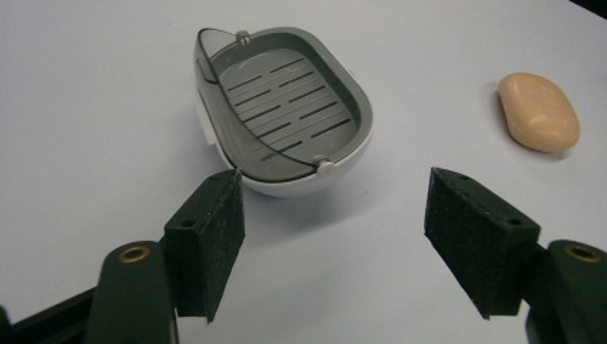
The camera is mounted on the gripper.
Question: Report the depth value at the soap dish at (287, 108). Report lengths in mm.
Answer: 195 millimetres

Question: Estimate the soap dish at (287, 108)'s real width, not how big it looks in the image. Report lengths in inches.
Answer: 4.1 inches

